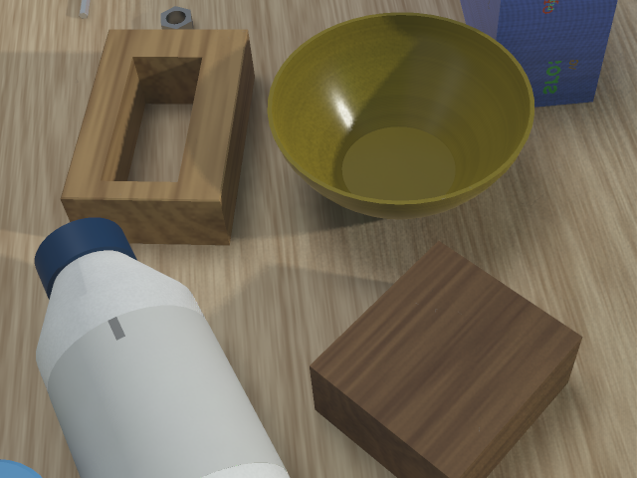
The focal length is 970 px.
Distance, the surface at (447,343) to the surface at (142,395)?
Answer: 4 in
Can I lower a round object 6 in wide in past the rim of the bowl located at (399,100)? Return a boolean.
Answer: false
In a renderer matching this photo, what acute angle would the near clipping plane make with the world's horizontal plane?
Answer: 37°
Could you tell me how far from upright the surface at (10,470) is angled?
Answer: 90°
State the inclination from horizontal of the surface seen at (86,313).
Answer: 13°
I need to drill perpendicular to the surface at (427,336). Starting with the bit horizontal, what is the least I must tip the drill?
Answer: 90°
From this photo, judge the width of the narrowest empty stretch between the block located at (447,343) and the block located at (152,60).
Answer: 3 in
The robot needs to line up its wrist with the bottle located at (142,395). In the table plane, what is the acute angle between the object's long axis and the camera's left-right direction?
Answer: 63°
